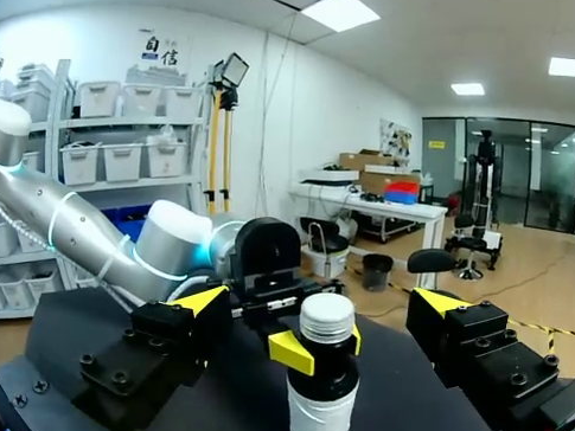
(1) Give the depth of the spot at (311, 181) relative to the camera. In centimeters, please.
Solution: 246 centimeters from the camera.
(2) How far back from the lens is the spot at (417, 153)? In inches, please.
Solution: Approximately 182 inches.
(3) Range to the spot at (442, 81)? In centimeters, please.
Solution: Close to 298 centimeters.
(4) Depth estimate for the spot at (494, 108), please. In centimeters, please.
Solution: That's 329 centimeters.
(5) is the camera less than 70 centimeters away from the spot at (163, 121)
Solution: Nope
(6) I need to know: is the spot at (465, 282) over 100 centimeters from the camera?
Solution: Yep
